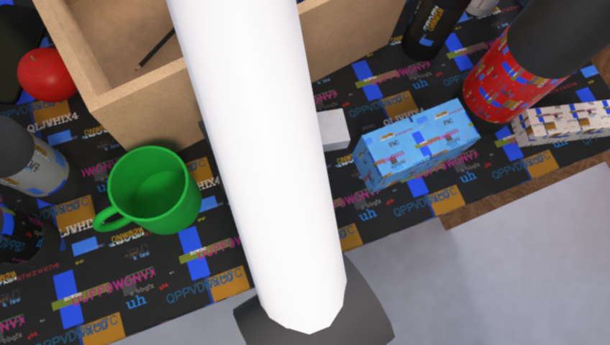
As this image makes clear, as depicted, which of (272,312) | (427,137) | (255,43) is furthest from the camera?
(427,137)

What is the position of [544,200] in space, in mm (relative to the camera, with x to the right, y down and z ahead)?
(868, 103, 1504)

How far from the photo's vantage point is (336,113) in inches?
22.22

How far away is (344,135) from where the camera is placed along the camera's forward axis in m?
0.56

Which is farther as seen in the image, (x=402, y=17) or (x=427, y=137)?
(x=402, y=17)

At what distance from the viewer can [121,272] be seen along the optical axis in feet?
1.68

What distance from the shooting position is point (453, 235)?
1443 mm

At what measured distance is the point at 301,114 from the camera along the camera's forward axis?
0.721 ft

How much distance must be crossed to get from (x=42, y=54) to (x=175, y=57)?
0.537ft

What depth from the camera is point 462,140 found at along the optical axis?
0.51 metres

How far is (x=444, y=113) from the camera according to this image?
20.63 inches

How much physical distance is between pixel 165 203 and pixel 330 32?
301 mm

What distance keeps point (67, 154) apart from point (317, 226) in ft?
1.47

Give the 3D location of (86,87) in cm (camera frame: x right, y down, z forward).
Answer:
(-20.9, -8.2, 39.9)

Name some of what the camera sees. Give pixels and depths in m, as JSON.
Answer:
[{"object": "box", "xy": [413, 145], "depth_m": 0.508}, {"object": "mug", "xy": [151, 192], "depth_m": 0.539}, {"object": "pencil", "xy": [156, 49], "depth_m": 0.598}, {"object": "block", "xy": [333, 129], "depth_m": 0.557}]

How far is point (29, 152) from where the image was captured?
1.390ft

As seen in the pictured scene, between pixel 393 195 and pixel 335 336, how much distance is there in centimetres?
31.3

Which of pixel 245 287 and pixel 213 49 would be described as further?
pixel 245 287
